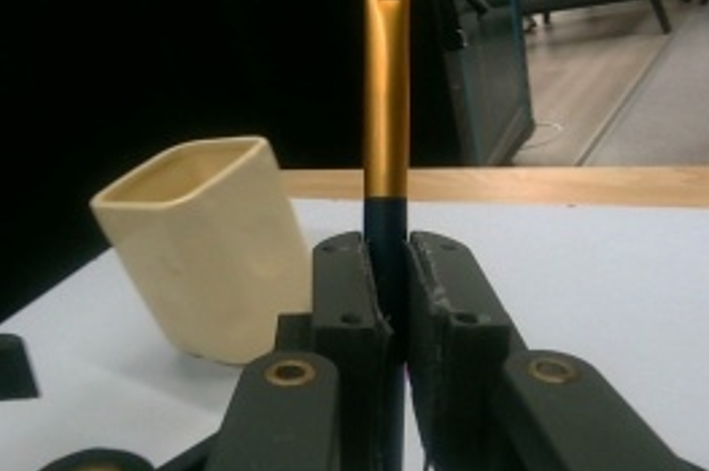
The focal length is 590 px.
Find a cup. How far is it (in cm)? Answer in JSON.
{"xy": [195, 219], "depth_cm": 28.7}
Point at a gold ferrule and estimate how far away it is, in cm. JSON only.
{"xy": [389, 119], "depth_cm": 10.0}
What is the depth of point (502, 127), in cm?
183.7
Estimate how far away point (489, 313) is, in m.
0.082
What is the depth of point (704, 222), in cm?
33.6
